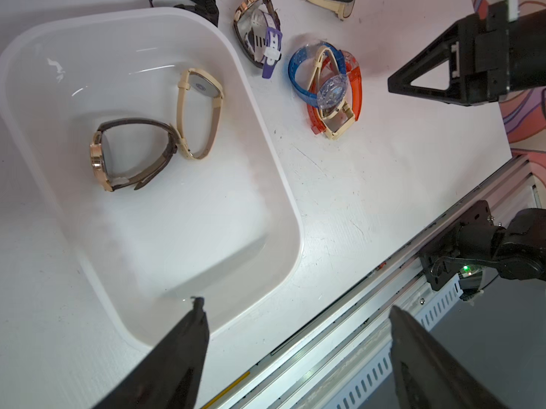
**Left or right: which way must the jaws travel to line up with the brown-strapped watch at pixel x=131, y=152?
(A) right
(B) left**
(B) left

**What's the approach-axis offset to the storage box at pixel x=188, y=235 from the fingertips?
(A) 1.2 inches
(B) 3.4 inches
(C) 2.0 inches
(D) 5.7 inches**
(D) 5.7 inches

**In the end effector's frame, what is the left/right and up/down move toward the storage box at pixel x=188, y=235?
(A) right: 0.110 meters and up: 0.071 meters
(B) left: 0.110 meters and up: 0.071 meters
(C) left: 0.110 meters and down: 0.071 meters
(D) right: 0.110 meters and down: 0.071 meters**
(C) left: 0.110 meters and down: 0.071 meters

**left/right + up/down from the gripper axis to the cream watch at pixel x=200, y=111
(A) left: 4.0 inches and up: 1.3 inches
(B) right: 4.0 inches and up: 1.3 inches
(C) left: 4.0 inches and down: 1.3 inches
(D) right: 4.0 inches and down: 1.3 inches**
(A) left: 4.0 inches and up: 1.3 inches

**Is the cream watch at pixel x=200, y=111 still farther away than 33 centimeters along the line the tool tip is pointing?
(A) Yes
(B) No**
(B) No

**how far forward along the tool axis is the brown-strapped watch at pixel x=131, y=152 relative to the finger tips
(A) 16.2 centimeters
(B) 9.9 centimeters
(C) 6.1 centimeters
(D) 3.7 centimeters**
(A) 16.2 centimeters

